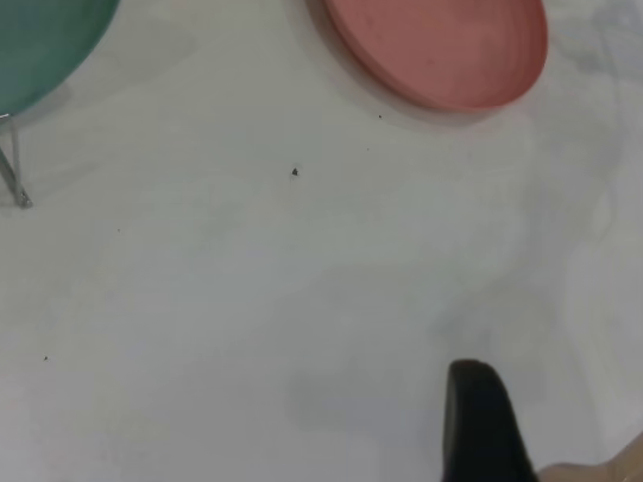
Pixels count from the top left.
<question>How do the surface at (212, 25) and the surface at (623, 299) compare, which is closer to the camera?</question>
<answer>The surface at (212, 25).</answer>
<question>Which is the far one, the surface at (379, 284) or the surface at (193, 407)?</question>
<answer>The surface at (379, 284).</answer>
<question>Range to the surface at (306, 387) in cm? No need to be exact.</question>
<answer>33cm.</answer>
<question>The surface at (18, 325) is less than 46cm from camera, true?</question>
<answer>Yes.</answer>
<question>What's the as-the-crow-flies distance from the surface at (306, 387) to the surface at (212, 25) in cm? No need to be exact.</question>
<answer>18cm.</answer>
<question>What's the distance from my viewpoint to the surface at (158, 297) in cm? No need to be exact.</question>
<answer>32cm.</answer>
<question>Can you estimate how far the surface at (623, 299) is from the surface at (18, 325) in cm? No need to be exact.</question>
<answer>33cm.</answer>
